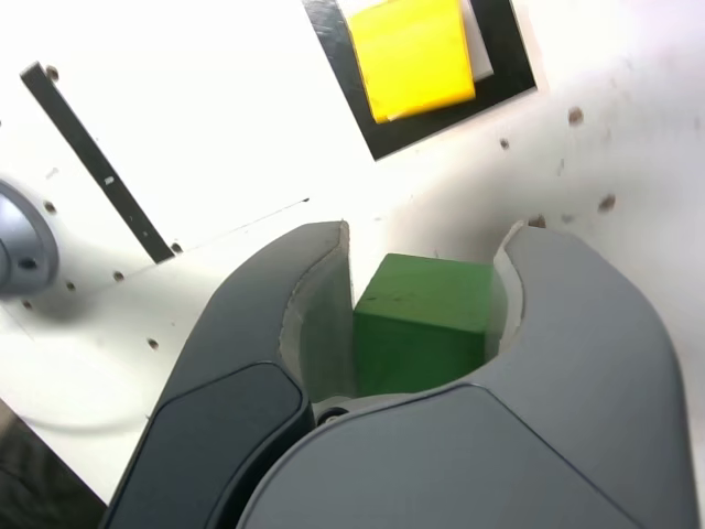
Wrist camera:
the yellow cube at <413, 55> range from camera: 20.3 cm
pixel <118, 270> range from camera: 34.0 cm
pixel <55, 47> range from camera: 26.7 cm
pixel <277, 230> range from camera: 29.8 cm
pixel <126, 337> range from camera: 37.4 cm
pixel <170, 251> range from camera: 32.2 cm
